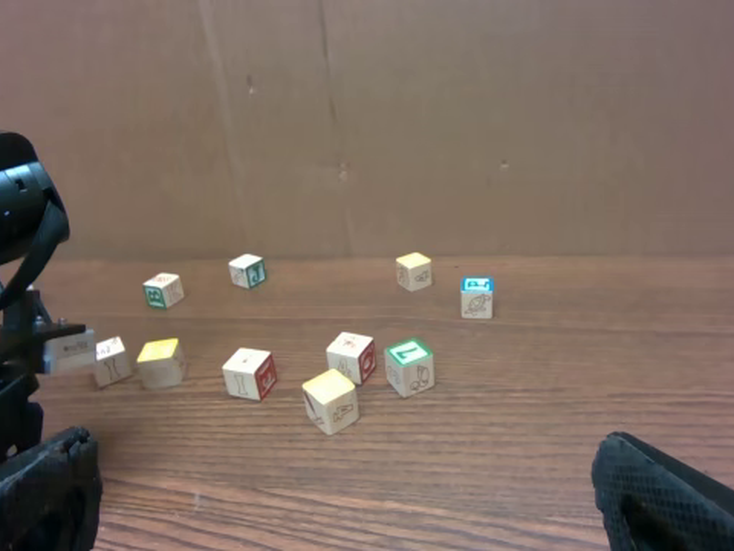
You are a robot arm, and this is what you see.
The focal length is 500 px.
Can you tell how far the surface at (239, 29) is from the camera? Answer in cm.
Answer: Roughly 56.6 cm from the viewpoint.
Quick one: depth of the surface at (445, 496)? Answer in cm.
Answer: About 30.4 cm.
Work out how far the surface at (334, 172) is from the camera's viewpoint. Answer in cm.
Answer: Close to 61.6 cm.
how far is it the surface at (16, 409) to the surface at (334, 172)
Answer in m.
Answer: About 0.430 m apart.
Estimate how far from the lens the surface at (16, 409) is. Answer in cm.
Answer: About 27.1 cm.
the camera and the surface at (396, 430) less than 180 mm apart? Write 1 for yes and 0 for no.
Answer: 0
